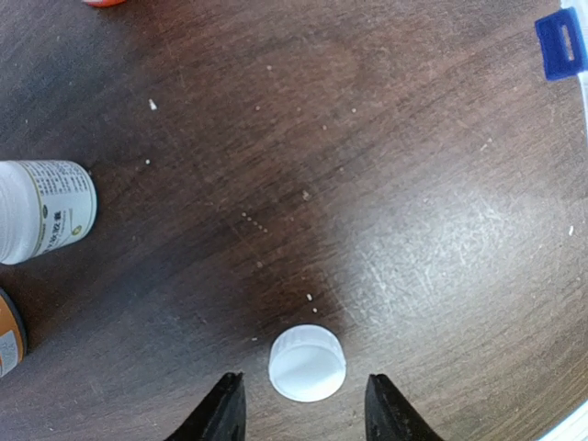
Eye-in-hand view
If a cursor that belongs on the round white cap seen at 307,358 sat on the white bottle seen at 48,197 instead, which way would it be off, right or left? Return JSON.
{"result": "left"}
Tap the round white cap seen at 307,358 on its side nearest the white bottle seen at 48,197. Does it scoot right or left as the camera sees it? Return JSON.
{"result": "right"}
